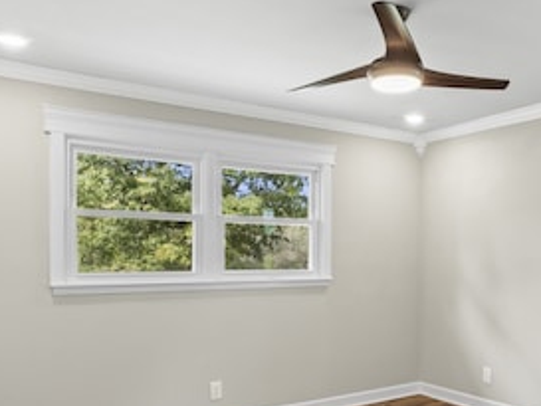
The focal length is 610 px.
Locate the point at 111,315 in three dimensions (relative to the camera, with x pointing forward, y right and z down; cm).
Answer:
(436, -101, 76)

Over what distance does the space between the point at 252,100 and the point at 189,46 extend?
1.11m

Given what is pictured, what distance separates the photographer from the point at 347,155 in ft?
17.4

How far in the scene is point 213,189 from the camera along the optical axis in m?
4.75

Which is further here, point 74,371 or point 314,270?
point 314,270

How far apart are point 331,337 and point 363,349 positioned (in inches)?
13.9

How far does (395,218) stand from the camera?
5.48 meters

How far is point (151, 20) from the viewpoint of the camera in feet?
10.9

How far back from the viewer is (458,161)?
5191 mm

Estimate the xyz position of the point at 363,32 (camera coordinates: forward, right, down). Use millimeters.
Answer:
(3254, 501, -885)

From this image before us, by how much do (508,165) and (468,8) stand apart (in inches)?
85.0

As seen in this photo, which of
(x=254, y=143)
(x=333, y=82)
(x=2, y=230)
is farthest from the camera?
(x=254, y=143)

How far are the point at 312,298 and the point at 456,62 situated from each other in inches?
90.7

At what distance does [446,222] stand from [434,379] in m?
1.44

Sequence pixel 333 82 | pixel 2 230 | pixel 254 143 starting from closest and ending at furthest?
1. pixel 333 82
2. pixel 2 230
3. pixel 254 143

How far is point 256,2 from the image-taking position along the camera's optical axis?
301cm

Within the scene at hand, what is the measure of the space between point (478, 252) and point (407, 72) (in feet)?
8.77

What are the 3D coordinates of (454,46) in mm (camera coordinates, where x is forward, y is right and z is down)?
(3355, 1028, -870)

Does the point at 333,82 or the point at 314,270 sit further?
the point at 314,270

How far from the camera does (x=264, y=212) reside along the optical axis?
503 cm

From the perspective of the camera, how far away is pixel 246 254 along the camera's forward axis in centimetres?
492

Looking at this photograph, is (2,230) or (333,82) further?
(2,230)

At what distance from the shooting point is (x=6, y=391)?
13.3 ft
